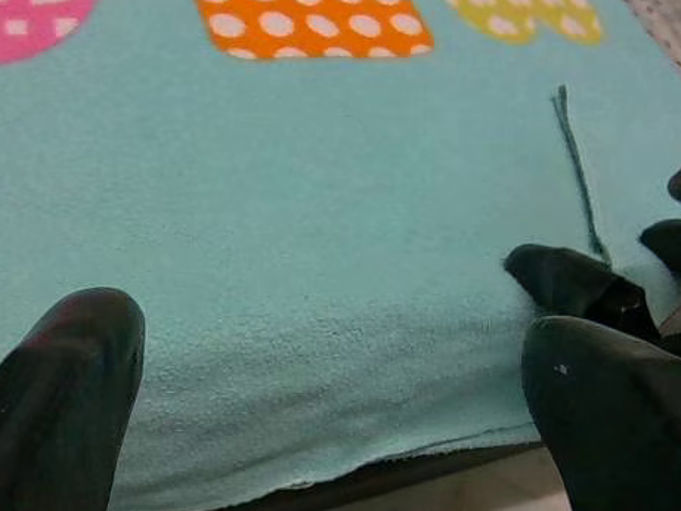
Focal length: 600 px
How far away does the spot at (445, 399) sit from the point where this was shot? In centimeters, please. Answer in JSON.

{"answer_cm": 26.5}

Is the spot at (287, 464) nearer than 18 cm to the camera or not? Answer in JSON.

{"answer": false}

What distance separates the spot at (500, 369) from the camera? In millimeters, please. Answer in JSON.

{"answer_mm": 269}

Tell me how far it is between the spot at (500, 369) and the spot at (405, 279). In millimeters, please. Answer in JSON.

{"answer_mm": 61}

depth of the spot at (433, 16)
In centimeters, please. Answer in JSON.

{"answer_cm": 37.7}

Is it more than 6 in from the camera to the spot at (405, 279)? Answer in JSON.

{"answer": true}

